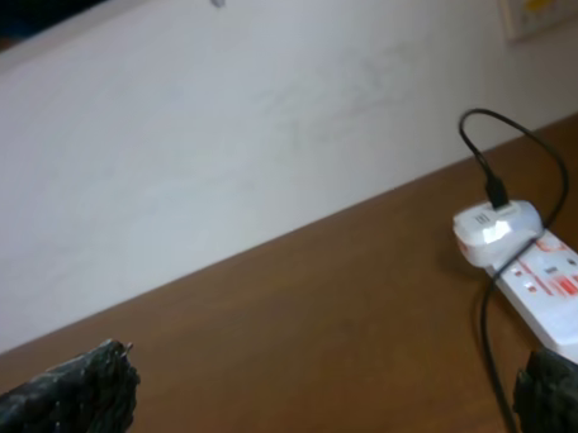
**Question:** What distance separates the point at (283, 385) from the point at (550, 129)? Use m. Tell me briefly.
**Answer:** Going straight from the point at (283, 385) to the point at (550, 129) covers 0.521 metres.

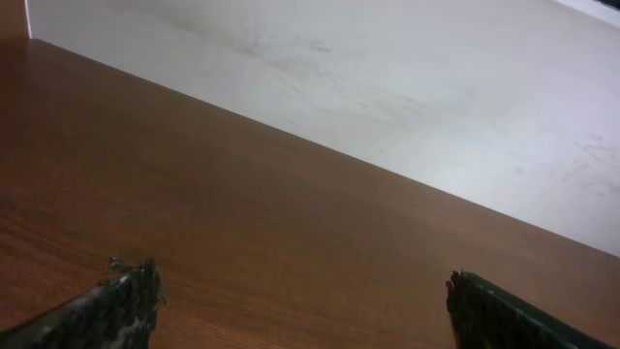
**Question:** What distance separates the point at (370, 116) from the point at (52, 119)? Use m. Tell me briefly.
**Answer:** Going straight from the point at (370, 116) to the point at (52, 119) covers 0.492 metres.

